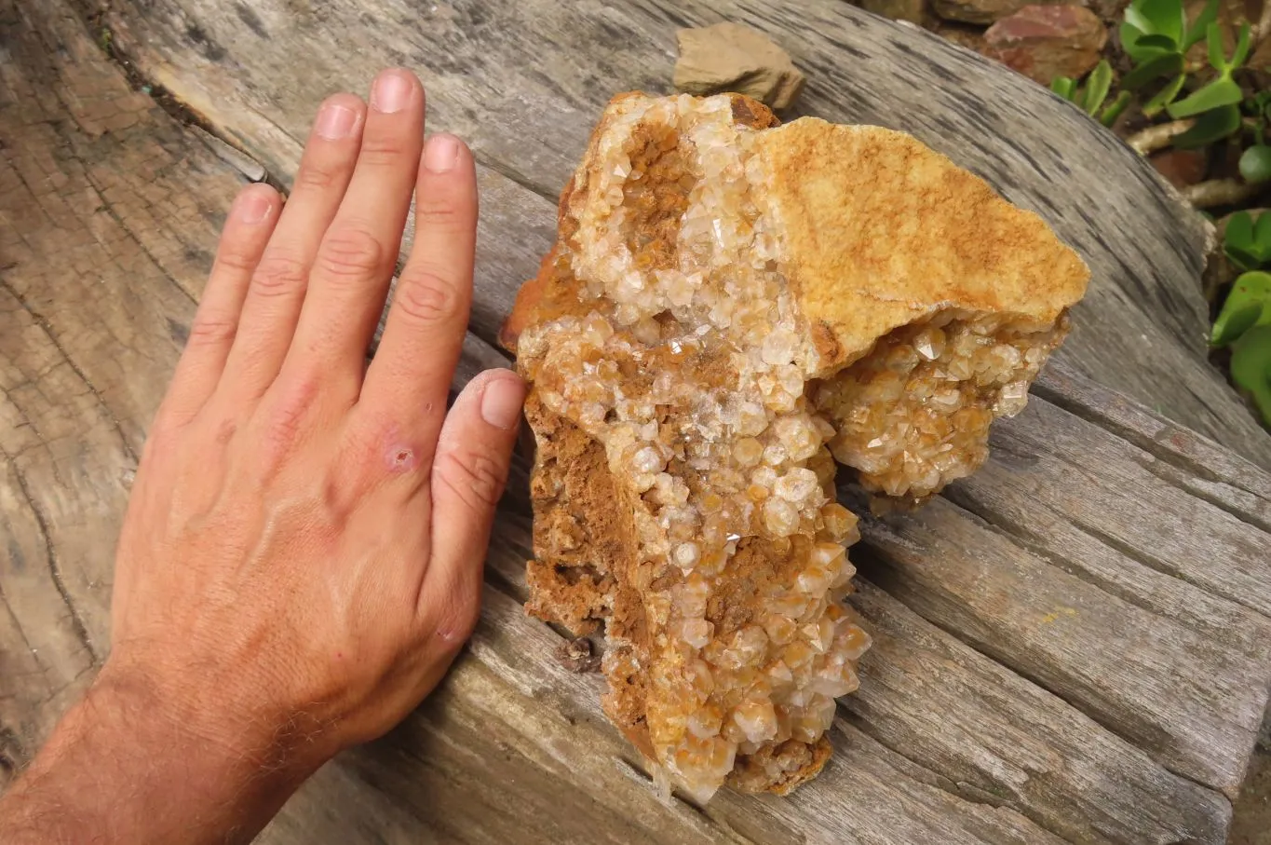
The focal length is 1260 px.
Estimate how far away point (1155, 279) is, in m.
0.490
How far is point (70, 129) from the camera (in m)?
0.409
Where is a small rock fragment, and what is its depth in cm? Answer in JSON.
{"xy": [736, 65], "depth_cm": 42.5}
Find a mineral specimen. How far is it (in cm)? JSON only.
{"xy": [752, 405], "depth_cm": 30.1}
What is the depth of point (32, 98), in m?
0.410
